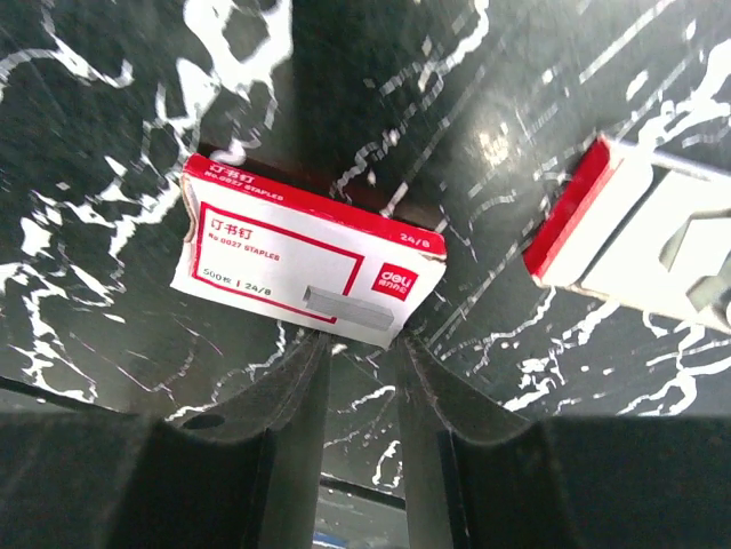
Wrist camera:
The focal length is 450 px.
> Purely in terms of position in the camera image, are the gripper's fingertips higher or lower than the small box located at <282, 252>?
lower
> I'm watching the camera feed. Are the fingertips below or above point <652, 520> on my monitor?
above
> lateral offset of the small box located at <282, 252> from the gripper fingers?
2.0 centimetres to the left
